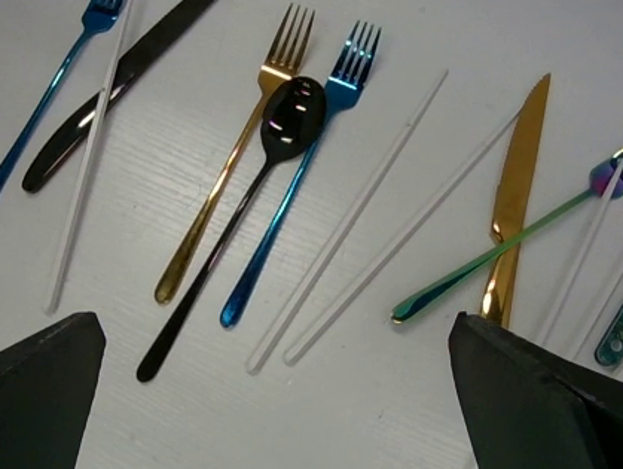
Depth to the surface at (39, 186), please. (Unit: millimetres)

361 millimeters.

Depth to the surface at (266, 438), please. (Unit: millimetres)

320 millimeters.

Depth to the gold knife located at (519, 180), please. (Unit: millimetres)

366 millimeters.

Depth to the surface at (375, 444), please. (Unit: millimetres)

321 millimeters.

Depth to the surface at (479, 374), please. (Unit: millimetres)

128 millimeters.

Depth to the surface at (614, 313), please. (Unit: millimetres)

347 millimeters.

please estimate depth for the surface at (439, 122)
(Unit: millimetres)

381 millimeters from the camera.

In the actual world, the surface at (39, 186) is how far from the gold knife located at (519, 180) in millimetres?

roughly 299 millimeters

